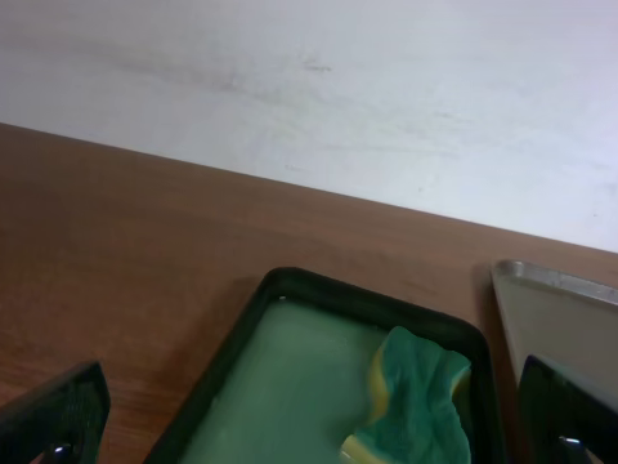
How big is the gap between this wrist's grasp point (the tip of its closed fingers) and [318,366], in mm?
232

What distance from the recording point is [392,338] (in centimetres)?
32.2

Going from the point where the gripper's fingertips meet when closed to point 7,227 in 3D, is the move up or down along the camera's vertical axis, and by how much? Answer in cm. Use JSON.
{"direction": "up", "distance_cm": 3.8}

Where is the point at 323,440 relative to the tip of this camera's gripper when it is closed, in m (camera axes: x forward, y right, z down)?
(0.169, 0.009, 0.098)

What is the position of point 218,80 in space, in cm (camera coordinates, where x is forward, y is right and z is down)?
(57.6, -12.5, -20.8)

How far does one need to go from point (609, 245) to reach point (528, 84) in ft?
0.934

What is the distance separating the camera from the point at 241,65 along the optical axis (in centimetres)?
56.4

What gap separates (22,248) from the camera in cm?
37.6

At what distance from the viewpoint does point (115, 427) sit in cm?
25.1

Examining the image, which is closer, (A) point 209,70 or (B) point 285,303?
(B) point 285,303

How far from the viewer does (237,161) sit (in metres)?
0.627

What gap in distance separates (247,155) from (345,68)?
18.6 centimetres

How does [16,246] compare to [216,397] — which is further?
[16,246]

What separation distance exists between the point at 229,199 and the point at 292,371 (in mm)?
293

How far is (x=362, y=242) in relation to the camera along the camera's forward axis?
1.694ft

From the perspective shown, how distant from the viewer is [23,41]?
58.1 cm

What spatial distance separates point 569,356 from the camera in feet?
1.320

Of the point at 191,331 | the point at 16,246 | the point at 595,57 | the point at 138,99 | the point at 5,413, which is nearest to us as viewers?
the point at 5,413

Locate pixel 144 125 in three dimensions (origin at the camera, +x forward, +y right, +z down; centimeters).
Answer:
(61.7, -24.1, -15.6)

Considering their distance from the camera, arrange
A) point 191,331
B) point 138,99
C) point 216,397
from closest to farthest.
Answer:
point 216,397 < point 191,331 < point 138,99

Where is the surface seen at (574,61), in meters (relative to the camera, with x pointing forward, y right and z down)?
(0.515, 0.335, -0.215)

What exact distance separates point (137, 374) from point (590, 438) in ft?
0.914

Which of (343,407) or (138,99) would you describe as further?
(138,99)

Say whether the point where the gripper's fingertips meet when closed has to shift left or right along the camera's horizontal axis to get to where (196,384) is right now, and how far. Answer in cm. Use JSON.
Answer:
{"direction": "left", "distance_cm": 7.4}

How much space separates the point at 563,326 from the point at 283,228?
0.330 m

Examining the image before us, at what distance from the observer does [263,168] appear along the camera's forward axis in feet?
2.054

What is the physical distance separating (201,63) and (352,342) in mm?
430
